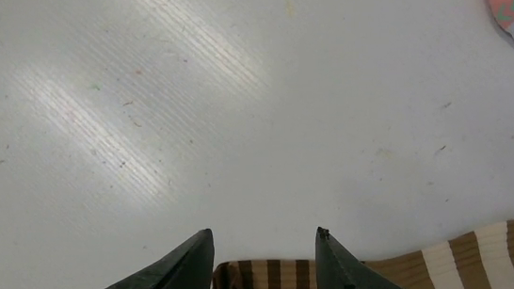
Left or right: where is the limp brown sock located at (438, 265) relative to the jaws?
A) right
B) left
A

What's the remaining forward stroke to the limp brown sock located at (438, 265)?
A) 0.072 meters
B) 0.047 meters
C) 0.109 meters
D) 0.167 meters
A

